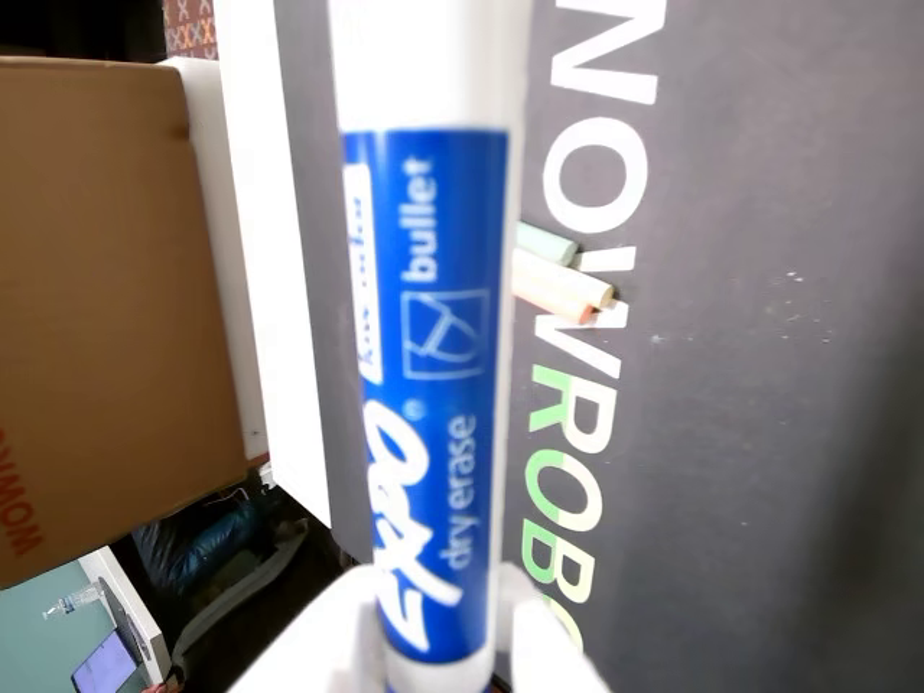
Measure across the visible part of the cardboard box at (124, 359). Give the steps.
Physical span ≈ 41.4 cm
Opposite edges: (124, 65), (124, 533)
Apparent span = 533 - 65 = 468 px
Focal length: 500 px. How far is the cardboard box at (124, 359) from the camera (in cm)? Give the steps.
Depth = focal length * physical span / apparent span = 500 * 41.4 / 468 = 44.2 cm
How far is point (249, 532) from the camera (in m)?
2.220
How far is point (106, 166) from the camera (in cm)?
39.7
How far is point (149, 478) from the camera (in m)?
0.486
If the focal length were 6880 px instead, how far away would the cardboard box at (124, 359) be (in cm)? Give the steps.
Depth = focal length * physical span / apparent span = 6880 * 41.4 / 468 = 608.6 cm
